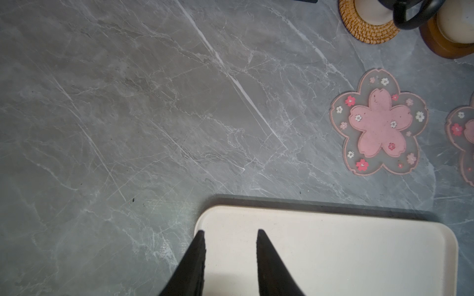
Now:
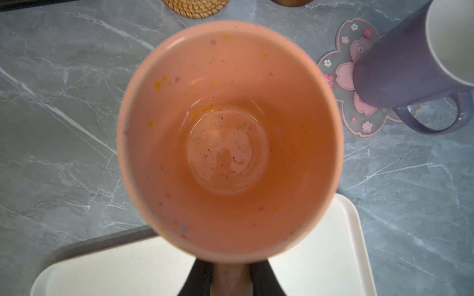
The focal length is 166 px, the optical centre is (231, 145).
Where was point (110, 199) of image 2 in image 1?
[261, 169]
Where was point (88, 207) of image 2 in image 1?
[243, 169]
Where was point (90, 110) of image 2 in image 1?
[263, 92]
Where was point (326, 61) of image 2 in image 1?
[460, 113]
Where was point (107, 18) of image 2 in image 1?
[293, 19]
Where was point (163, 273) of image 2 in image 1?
[288, 241]
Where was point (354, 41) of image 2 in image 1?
out of view
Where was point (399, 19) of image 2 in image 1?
out of view
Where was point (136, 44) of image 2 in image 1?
[311, 48]
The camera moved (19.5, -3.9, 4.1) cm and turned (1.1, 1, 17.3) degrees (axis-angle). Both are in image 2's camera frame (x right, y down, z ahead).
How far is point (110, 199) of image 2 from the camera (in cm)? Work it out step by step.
Same point in image 1: (261, 169)
Lens distortion: small
Corrected for the turn = (261, 169) rotated by (-1.1, -1, -17.3) degrees = (264, 163)
Disparity in x = 264 − 110 = 154 px
Pixels from centre = 264 − 231 = 33 px
Depth = (focal length × move right − pixels from centre × move ahead) ÷ disparity = (166 × 19.5 − 33 × 4.1) ÷ 154 = (3237 − 135.3) ÷ 154 = 3101.7 ÷ 154 = 20.1 cm
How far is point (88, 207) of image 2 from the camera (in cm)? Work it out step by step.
Same point in image 1: (243, 169)
Lens distortion: small
Corrected for the turn = (243, 169) rotated by (-1.1, -1, -17.3) degrees = (247, 168)
Disparity in x = 247 − 88 = 159 px
Pixels from centre = 247 − 231 = 16 px
Depth = (focal length × move right − pixels from centre × move ahead) ÷ disparity = (166 × 19.5 − 16 × 4.1) ÷ 159 = (3237 − 65.6) ÷ 159 = 3171.4 ÷ 159 = 19.9 cm
